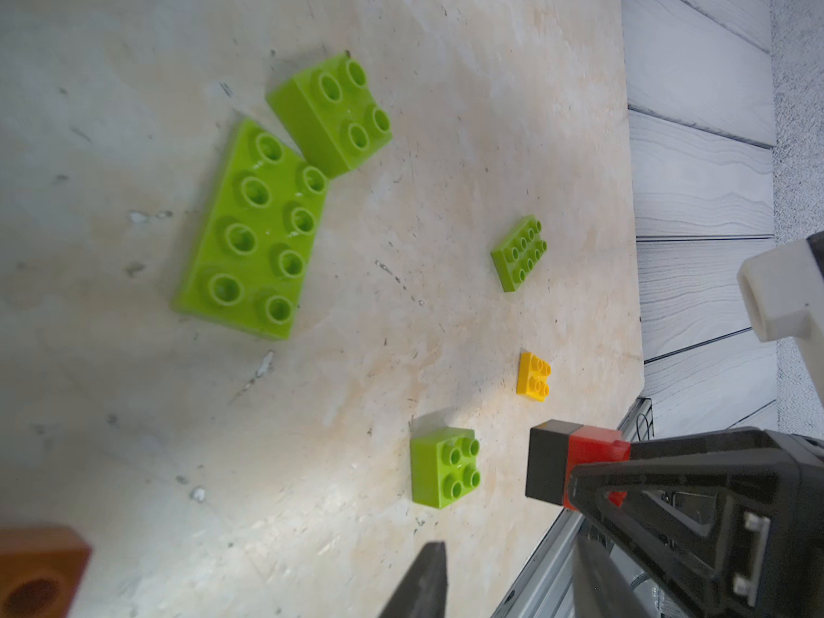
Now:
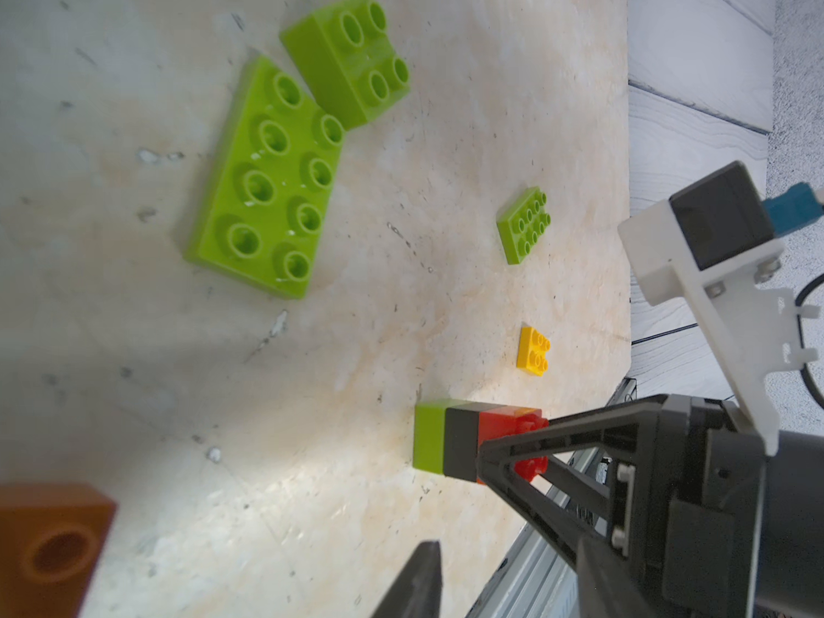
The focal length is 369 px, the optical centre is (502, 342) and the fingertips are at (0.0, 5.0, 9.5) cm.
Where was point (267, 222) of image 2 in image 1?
[248, 271]
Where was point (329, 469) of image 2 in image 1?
[317, 504]
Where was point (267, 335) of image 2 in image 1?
[252, 376]
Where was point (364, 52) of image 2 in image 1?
[343, 107]
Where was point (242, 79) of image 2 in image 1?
[229, 141]
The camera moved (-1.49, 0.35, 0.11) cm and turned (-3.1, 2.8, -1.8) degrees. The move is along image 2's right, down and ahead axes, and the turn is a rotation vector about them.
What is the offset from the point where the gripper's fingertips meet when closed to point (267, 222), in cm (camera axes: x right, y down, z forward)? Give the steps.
Same point in image 1: (248, 271)
Lens distortion: small
Corrected for the turn = (248, 271) rotated by (3.1, -2.8, 1.8) degrees = (220, 238)
Parallax in x = 220 - 267 = -47 px
Pixels from centre = 220 - 502 = -282 px
Depth = (focal length × move right - pixels from centre × move ahead) / parallax = (369 × (-1.49) - (-282) × 0.11) / (-47) = (-549.81 - (-31.02)) / (-47) = -518.79 / (-47) = 11.0 cm
Right of the camera ≈ -7.0 cm
Down from the camera ≈ -3.4 cm
From the fingertips = (right, down, depth) - fingertips = (-7.0, -3.4, 11.0) - (0.0, 5.0, 9.5) = (-7.0, -8.4, 1.5) cm
Between the fingers? no
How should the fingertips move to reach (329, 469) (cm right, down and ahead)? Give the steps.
Same point in image 1: (317, 504)
Lens distortion: small
Corrected for the turn = (317, 504) rotated by (3.1, -2.8, 1.8) degrees = (293, 478)
Parallax in x = 293 - 329 = -36 px
Pixels from centre = 293 - 502 = -209 px
Depth = (focal length × move right - pixels from centre × move ahead) / parallax = (369 × (-1.49) - (-209) × 0.11) / (-36) = (-549.81 - (-22.99)) / (-36) = -526.82 / (-36) = 14.6 cm
Right of the camera ≈ -6.9 cm
Down from the camera ≈ 4.7 cm
From the fingertips = (right, down, depth) - fingertips = (-6.9, 4.7, 14.6) - (0.0, 5.0, 9.5) = (-6.9, -0.3, 5.1) cm
Between the fingers? no
